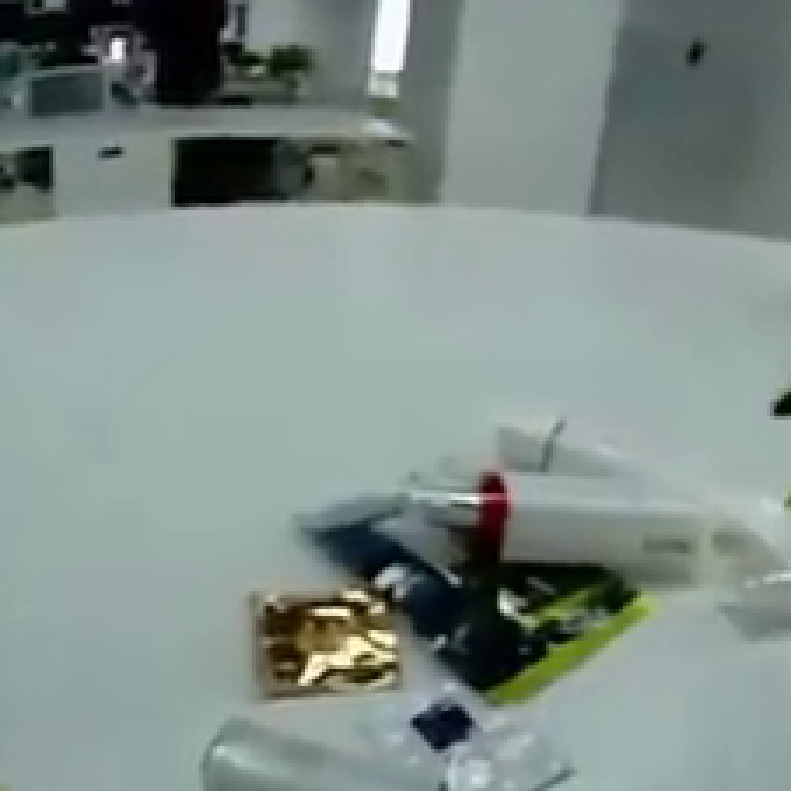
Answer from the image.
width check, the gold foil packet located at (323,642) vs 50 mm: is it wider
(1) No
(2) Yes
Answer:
2
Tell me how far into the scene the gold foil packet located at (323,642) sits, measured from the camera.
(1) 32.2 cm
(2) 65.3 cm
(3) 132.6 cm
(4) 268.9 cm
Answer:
1
